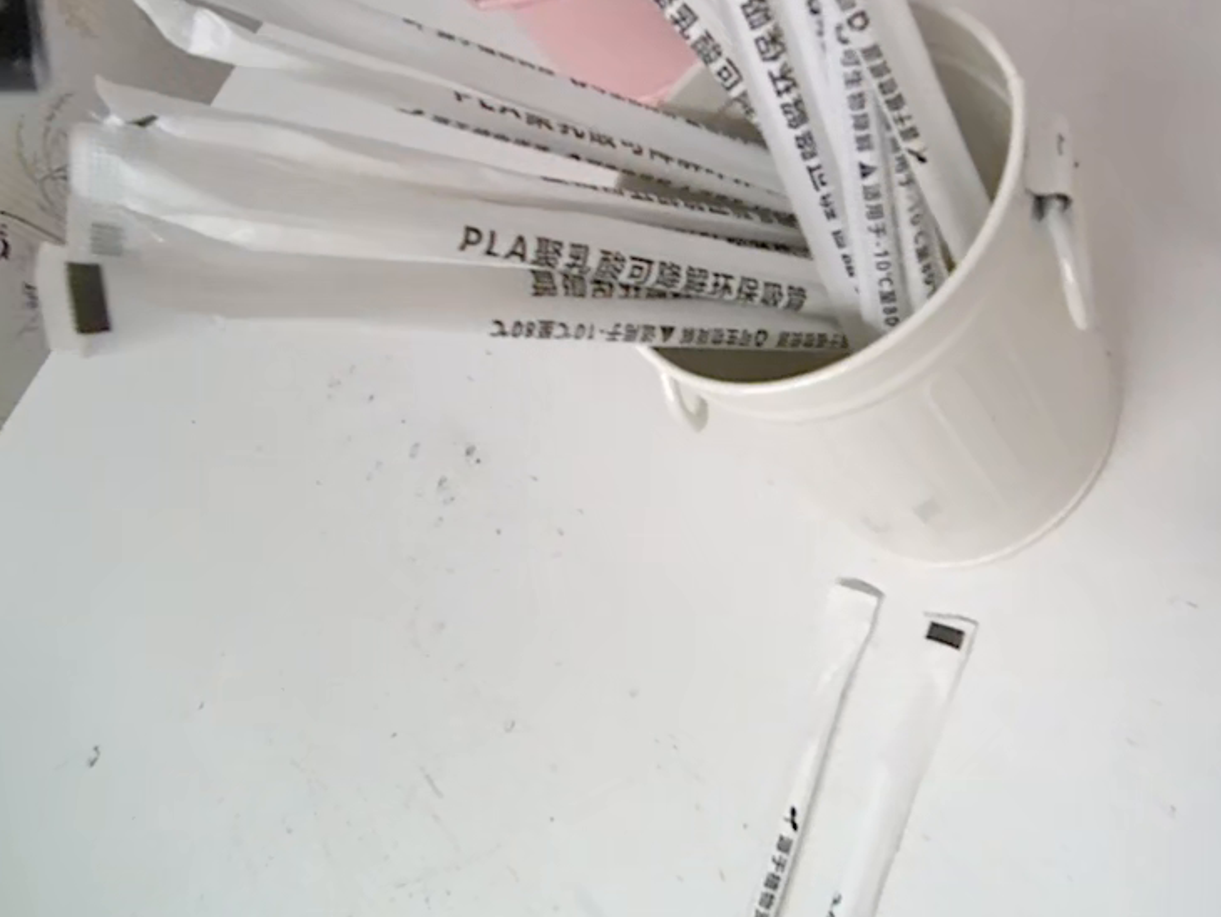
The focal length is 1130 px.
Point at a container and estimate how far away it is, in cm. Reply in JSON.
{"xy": [942, 434], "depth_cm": 24.4}
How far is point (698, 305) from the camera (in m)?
0.25
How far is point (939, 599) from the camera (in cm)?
30.8
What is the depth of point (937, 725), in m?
0.29
